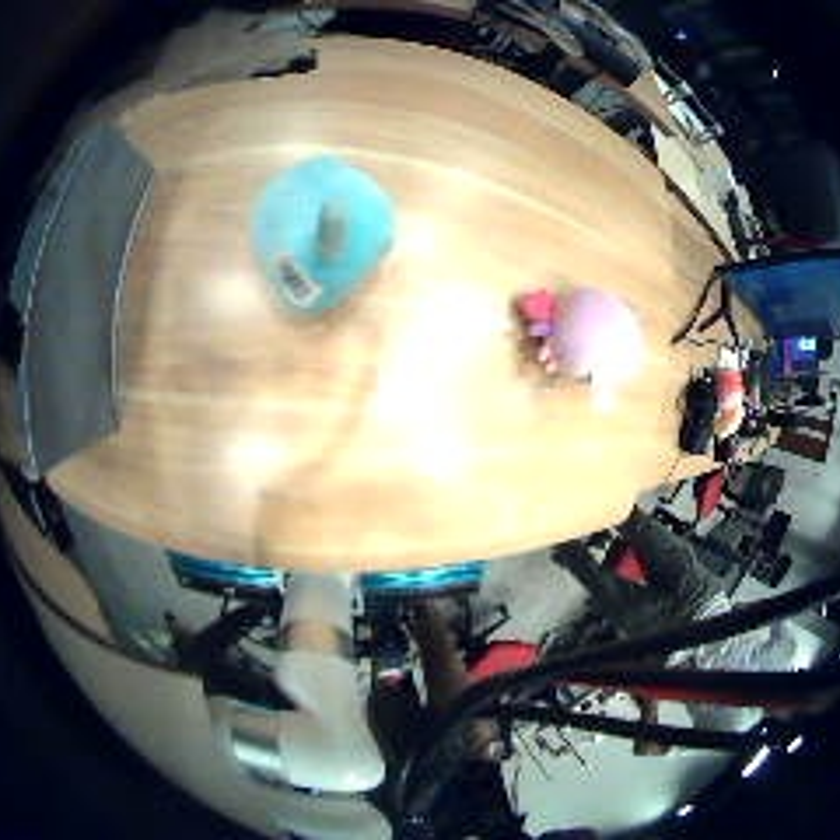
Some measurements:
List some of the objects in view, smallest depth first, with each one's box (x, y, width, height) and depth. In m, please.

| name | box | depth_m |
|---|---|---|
| light blue plate | [252, 154, 144, 158] | 0.115 |
| pink plush toy | [518, 290, 38, 50] | 0.264 |
| red chair | [609, 546, 39, 38] | 0.962 |

